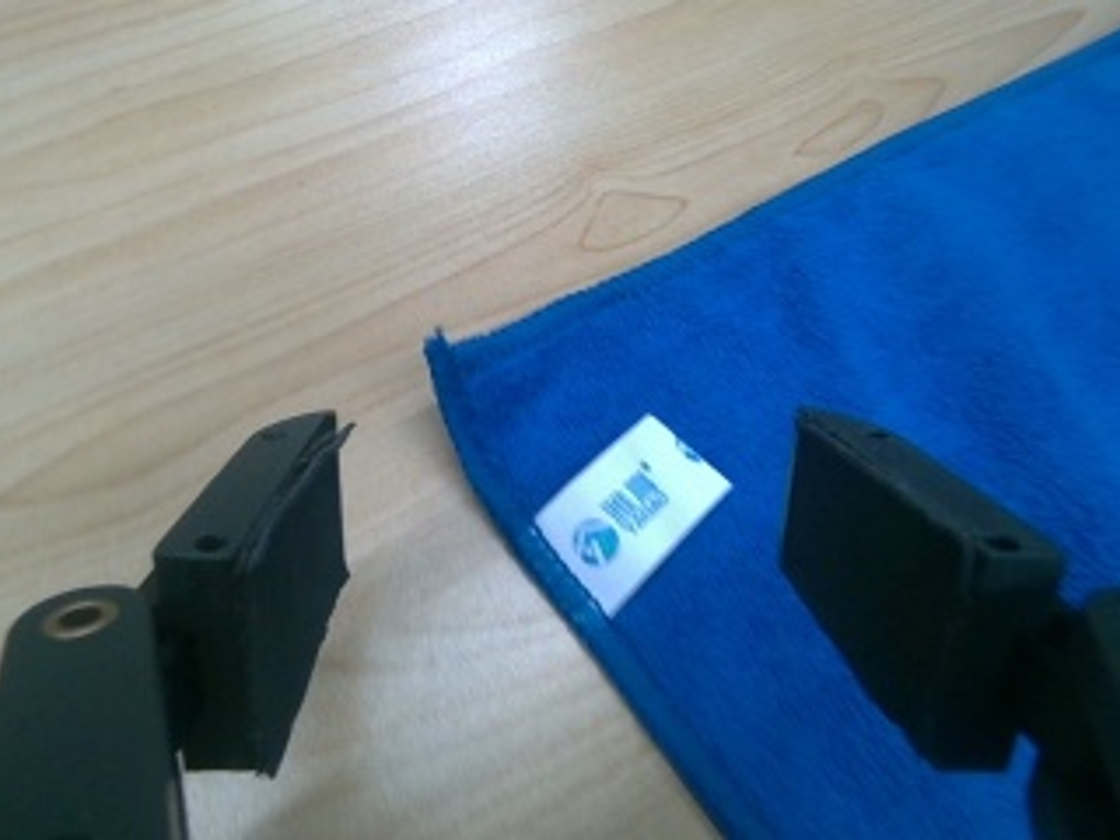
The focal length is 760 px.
Which way the white label moves to reach the towel at x=964, y=295, left or right in the image: right.
Along the image's vertical axis, the white label is displaced from the towel at x=964, y=295 in this direction: down.
